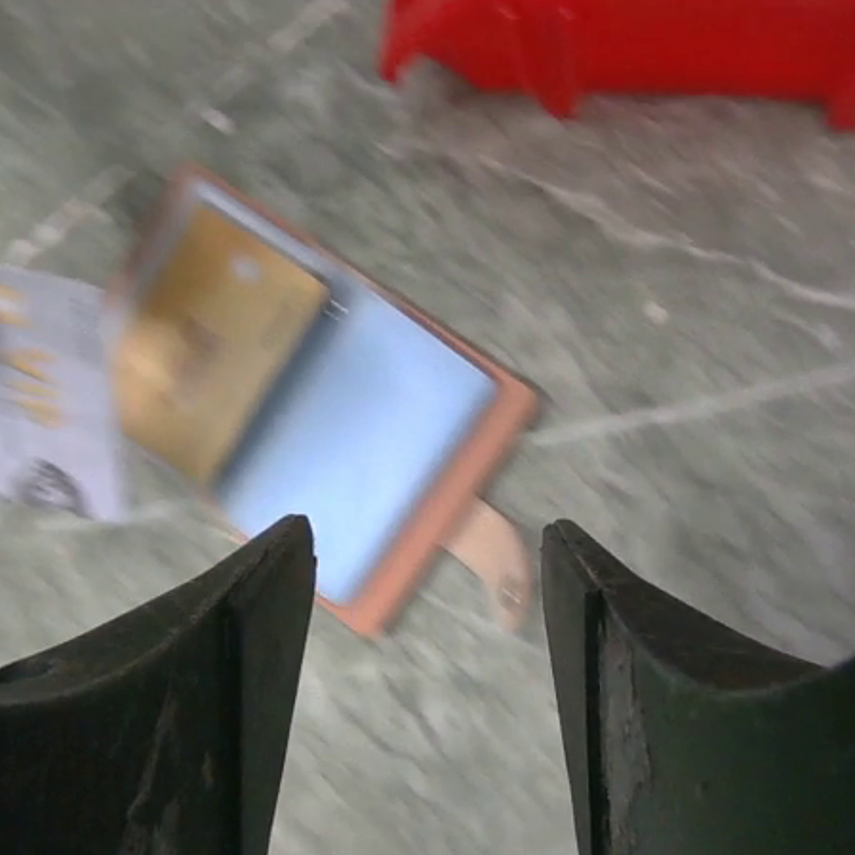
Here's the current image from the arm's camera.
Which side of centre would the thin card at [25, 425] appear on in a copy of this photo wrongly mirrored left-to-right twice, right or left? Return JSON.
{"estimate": "left"}

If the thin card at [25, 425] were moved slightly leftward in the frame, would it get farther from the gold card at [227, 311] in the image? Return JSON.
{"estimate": "yes"}

